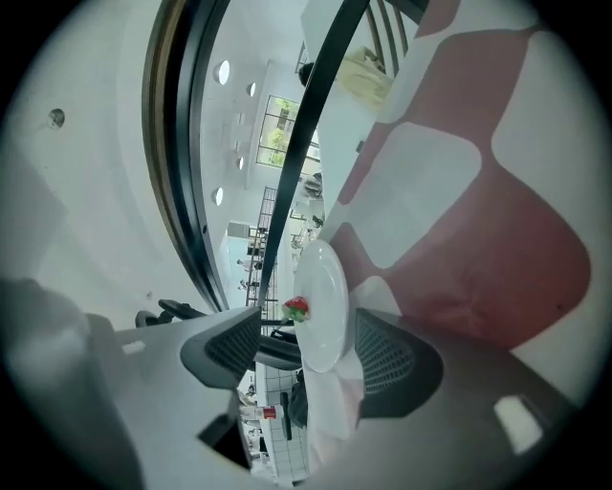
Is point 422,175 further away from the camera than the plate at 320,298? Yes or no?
No
